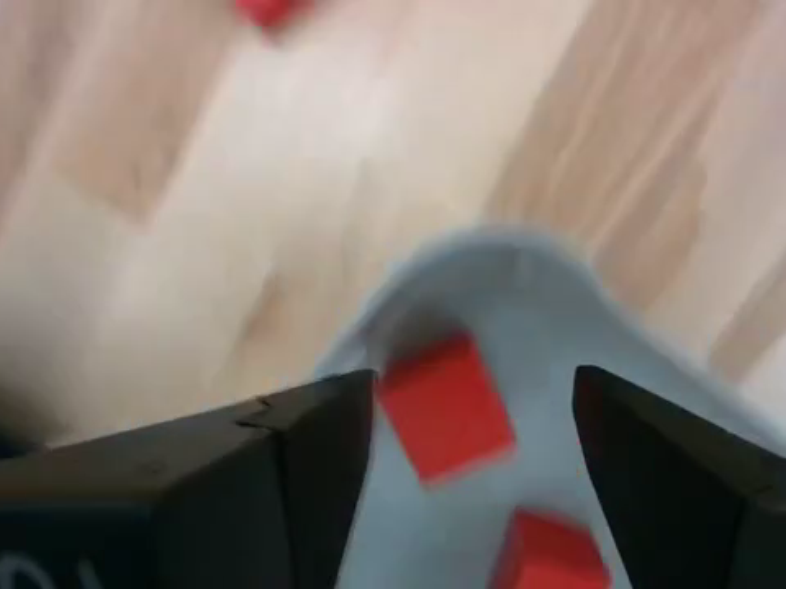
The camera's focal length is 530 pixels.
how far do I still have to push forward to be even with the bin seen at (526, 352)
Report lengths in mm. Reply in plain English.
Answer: Along the tool axis, the bin seen at (526, 352) sits beyond the tool tip by 63 mm.
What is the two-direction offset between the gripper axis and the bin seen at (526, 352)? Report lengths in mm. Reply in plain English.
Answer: To center the bin seen at (526, 352) on the tool axis, the gripper moves 23 mm to the right and 21 mm down.
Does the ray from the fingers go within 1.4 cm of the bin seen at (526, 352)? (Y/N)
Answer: N
